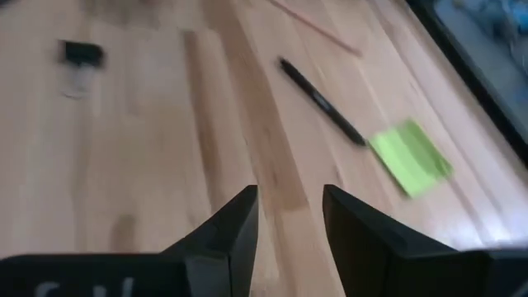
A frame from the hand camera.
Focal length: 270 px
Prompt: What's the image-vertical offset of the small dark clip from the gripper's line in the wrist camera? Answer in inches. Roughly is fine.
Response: It's 2in up.

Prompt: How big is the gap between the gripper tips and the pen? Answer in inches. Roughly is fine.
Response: Around 8in to the pen.

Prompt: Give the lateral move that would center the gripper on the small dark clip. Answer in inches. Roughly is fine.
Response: Maybe 7in to the left.

